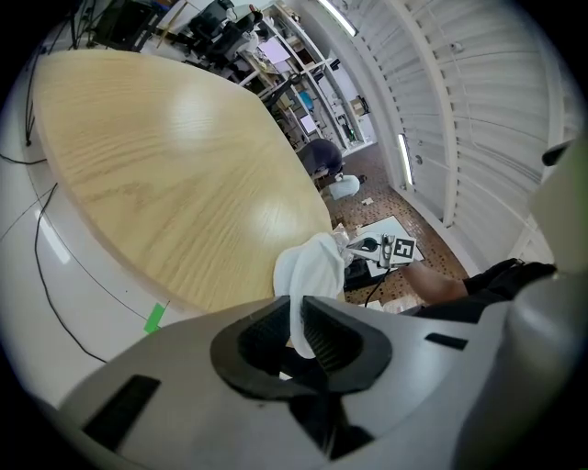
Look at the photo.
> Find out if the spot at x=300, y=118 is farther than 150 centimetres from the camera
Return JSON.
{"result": true}
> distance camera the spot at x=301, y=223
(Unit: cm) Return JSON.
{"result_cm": 28.2}
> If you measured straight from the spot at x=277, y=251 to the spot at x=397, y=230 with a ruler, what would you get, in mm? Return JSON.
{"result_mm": 2842}
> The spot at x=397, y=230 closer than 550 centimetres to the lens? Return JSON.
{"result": true}
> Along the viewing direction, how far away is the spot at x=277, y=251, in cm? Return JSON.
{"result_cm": 17.2}
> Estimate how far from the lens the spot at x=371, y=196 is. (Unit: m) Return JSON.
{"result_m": 4.022}
